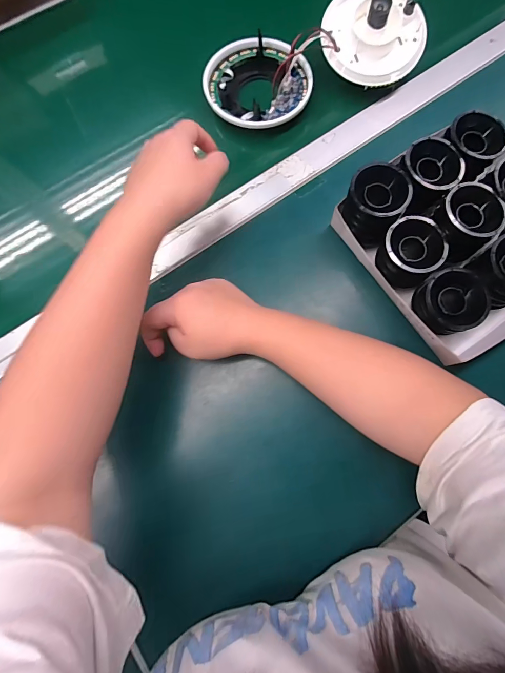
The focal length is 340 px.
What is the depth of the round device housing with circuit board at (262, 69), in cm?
43.8
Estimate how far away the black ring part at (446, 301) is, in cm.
32.6
